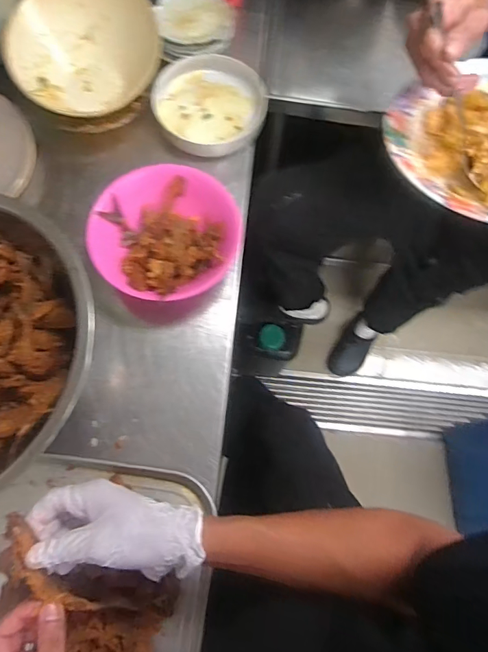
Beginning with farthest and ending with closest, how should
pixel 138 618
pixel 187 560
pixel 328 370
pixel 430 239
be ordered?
pixel 328 370
pixel 430 239
pixel 138 618
pixel 187 560

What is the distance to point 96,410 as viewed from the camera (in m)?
0.612

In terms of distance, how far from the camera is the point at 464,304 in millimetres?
1517

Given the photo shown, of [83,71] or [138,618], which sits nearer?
[138,618]

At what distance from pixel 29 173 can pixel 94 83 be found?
20.3cm

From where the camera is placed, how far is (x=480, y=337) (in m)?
1.506

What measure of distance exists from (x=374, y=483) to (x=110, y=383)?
1.125m

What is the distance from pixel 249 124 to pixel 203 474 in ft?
1.846

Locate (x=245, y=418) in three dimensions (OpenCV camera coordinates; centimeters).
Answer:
(0.2, 16.5, 76.3)

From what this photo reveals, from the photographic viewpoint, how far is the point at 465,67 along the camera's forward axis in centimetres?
52.5

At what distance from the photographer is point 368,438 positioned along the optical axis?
4.783 ft

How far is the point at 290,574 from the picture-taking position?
38.7 cm

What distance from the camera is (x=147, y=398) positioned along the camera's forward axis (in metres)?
0.621

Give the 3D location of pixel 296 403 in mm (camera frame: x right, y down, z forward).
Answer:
(179, 263, 1463)

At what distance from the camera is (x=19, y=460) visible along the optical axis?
41.9cm

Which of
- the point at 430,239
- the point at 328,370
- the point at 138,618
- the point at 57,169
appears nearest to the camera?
the point at 138,618

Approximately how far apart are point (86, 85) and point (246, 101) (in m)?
0.280

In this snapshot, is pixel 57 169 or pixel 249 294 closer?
pixel 57 169

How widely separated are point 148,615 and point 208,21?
93.2 centimetres

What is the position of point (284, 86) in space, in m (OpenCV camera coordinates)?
(0.078, -0.465, 0.832)

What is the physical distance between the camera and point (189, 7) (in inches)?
30.13

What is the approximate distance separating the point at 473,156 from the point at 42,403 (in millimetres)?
537

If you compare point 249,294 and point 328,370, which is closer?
point 249,294
